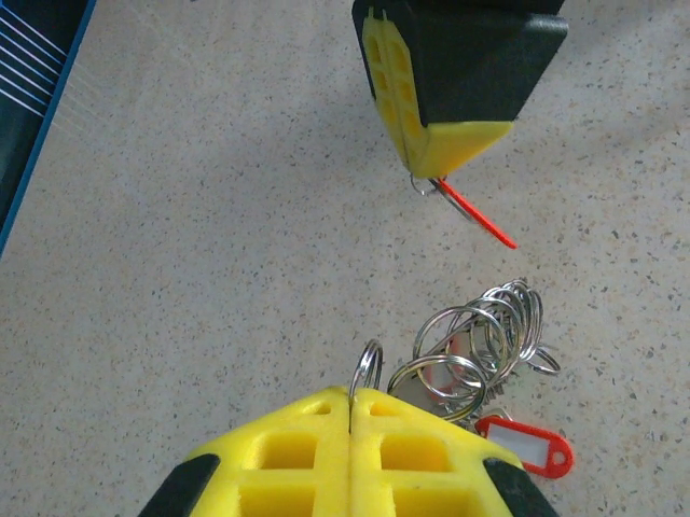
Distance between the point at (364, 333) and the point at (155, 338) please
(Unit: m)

Approximately 0.185 m.

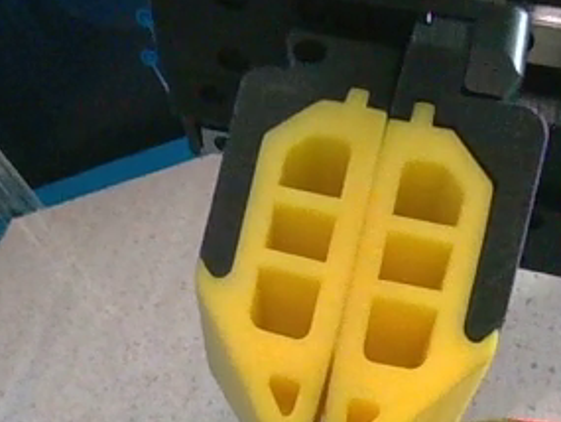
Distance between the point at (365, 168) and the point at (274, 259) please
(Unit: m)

Approximately 0.021 m.

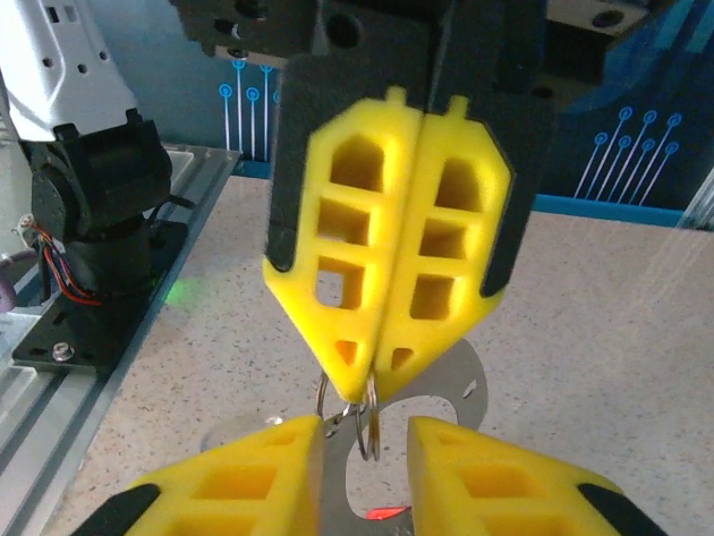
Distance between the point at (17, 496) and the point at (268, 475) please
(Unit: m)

Approximately 0.274 m.

